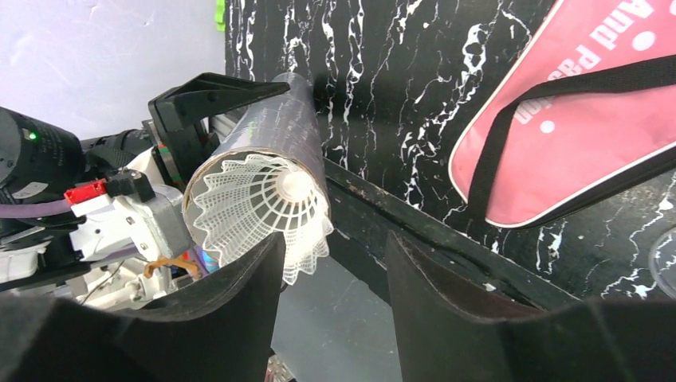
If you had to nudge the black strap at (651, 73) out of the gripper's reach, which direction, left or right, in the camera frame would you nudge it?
right

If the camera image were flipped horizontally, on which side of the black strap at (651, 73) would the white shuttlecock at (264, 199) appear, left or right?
right

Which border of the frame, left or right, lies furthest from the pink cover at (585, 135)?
left

